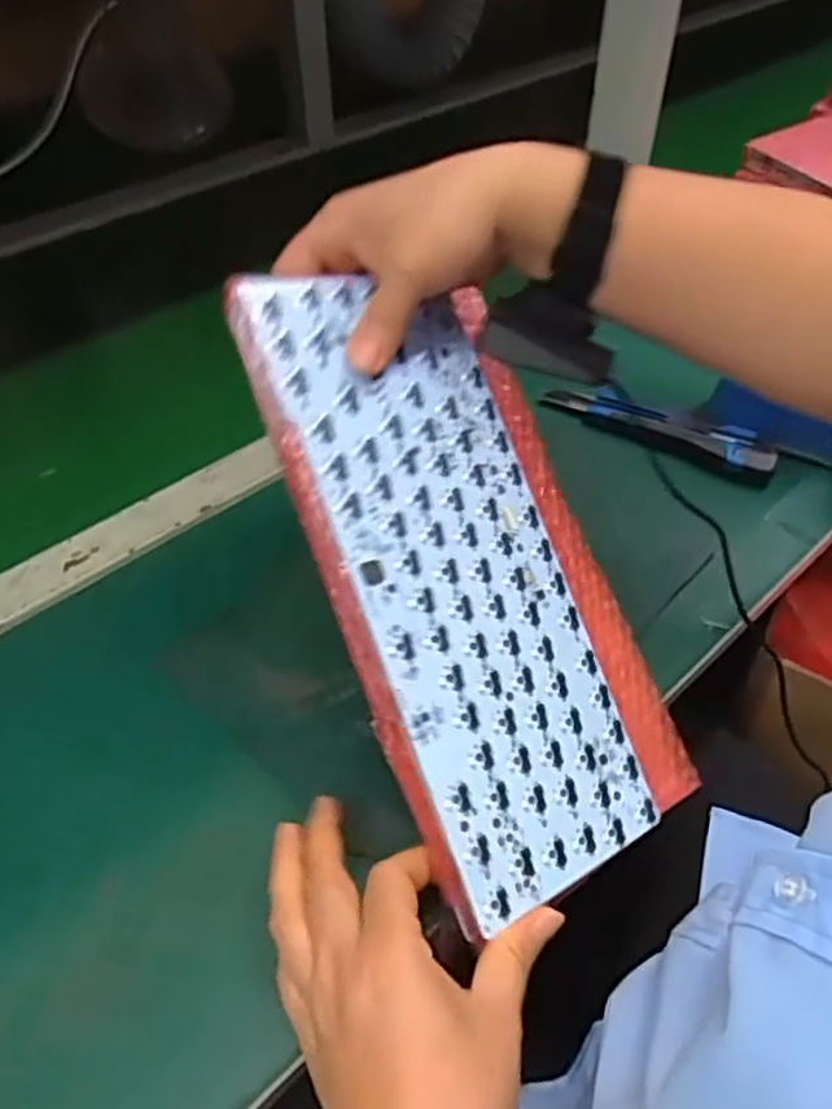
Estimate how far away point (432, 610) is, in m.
0.387
